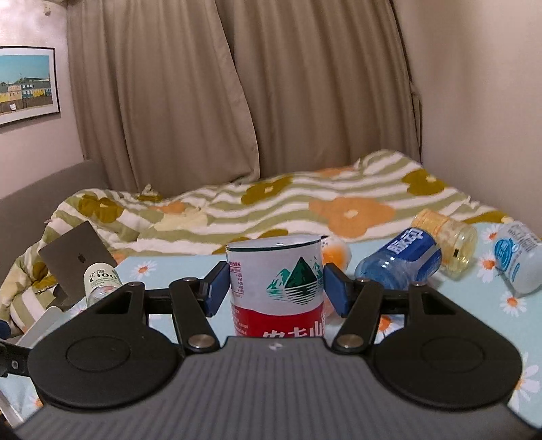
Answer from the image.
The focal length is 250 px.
Q: Say the depth of the spot at pixel (356, 76). (in centimetres)
A: ~123.6 centimetres
Q: Say the depth of the spot at pixel (267, 332). (in centimetres)
A: ~11.7 centimetres
Q: Say the depth of the spot at pixel (151, 60). (in centimetres)
A: ~124.1 centimetres
Q: Say the depth of the spot at pixel (141, 53). (in centimetres)
A: ~122.3 centimetres
Q: Say the depth of the spot at pixel (336, 15). (in centimetres)
A: ~108.1 centimetres
Q: Say the depth of the spot at pixel (309, 48). (in centimetres)
A: ~117.8 centimetres
Q: Quick one: depth of the spot at pixel (297, 304)? (in centimetres)
A: ~11.7 centimetres
Q: Please give distance of the spot at pixel (309, 48) from the spot at pixel (151, 60). (in centimetres)
A: ~96.4 centimetres
